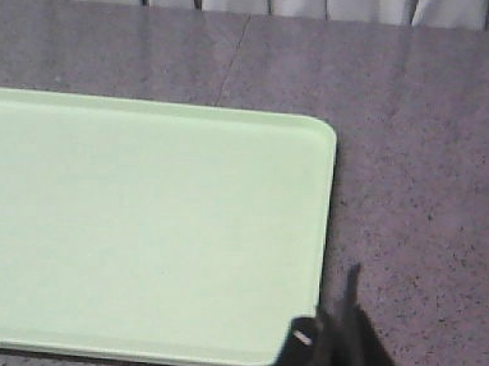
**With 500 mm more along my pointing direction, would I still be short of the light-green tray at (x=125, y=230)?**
no

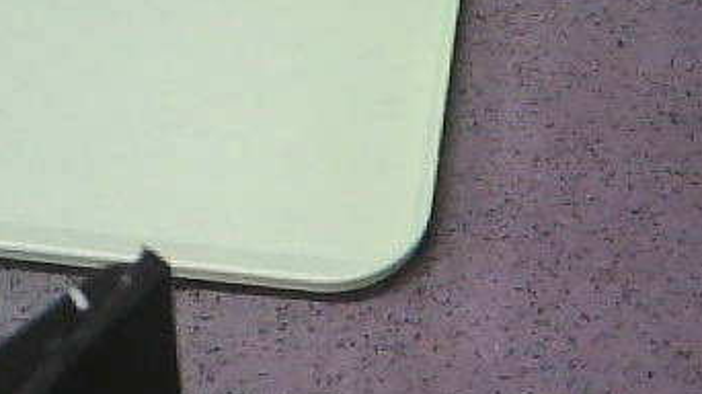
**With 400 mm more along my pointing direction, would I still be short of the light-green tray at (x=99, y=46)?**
no

